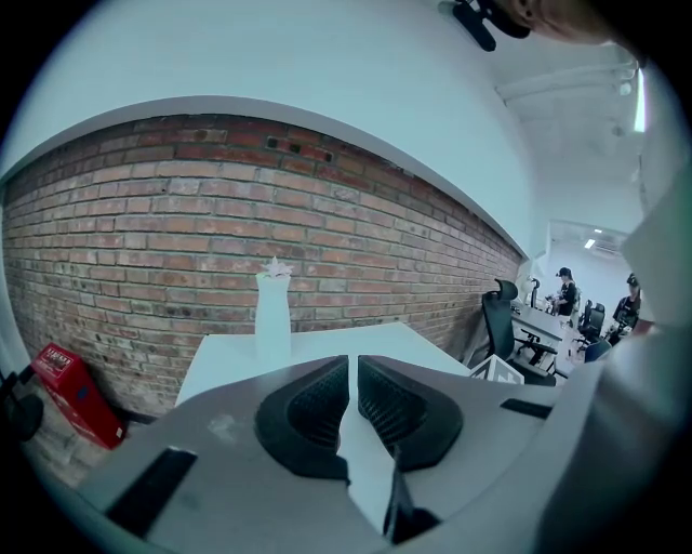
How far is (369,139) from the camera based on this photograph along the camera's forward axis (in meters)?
0.43

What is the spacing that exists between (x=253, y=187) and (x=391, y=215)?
0.54 meters

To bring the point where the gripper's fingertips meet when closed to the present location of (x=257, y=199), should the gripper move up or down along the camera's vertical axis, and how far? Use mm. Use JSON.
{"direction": "up", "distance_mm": 295}

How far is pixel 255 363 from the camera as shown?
0.36 m

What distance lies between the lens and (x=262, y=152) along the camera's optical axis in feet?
1.34

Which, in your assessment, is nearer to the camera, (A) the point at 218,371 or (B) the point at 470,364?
(A) the point at 218,371

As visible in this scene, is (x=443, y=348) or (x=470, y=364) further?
(x=470, y=364)

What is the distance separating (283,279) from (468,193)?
2.972 ft

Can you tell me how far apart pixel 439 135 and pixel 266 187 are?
71.1cm

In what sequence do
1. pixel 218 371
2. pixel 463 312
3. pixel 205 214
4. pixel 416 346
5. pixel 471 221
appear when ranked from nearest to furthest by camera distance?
pixel 218 371
pixel 205 214
pixel 416 346
pixel 471 221
pixel 463 312

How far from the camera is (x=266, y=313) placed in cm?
34.6

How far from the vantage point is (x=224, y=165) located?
372 millimetres

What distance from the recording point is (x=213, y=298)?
1.484 ft

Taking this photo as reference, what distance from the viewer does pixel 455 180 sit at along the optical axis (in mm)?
599

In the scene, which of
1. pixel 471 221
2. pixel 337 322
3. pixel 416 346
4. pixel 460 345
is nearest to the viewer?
pixel 416 346

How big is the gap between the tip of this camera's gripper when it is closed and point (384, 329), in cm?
60.8

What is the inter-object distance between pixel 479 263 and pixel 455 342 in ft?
2.40

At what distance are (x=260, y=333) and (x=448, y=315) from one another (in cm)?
119.3

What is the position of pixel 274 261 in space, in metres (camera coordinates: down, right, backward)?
(-0.035, -0.177, -0.363)

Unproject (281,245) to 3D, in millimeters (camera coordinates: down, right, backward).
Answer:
(-104, -225, -515)

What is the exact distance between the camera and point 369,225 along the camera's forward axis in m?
0.63

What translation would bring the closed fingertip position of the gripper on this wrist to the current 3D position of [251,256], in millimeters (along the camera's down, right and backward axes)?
(-116, -325, -372)

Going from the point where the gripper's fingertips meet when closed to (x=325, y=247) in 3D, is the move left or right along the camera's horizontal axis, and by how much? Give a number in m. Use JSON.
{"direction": "left", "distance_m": 0.093}

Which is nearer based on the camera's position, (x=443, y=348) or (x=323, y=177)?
(x=323, y=177)

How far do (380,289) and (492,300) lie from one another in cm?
101.5

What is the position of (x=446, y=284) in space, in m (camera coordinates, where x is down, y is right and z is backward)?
(0.049, 0.617, -0.961)

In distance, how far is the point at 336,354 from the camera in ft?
1.55
